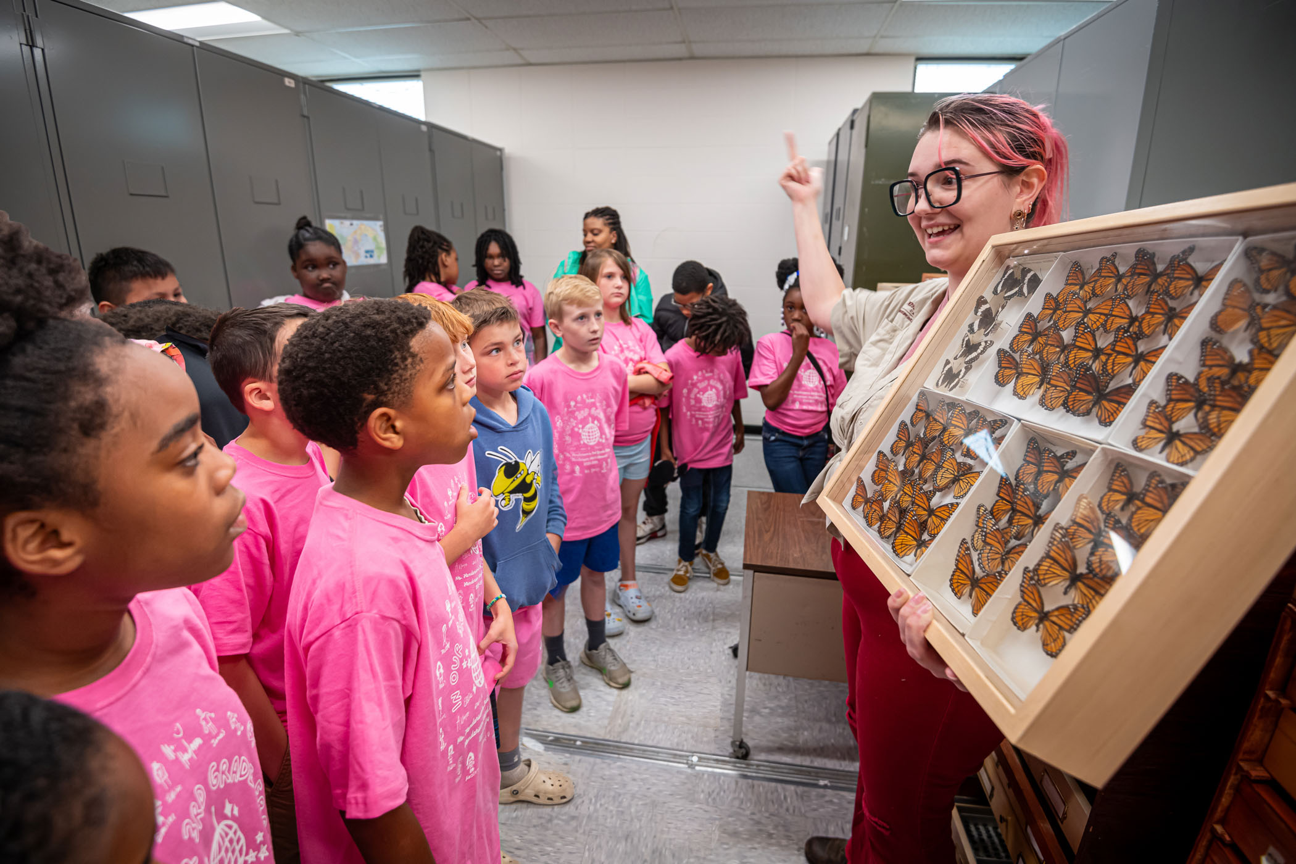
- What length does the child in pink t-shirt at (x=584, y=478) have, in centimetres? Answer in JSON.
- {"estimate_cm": 138}
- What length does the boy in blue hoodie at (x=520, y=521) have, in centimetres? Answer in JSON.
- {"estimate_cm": 127}
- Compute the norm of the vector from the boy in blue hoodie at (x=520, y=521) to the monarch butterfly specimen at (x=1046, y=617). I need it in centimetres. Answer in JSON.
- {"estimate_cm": 120}
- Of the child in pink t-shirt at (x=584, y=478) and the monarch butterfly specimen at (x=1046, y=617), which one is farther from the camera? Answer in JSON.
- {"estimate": "child in pink t-shirt"}
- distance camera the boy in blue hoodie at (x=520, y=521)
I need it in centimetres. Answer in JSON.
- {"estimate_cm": 170}
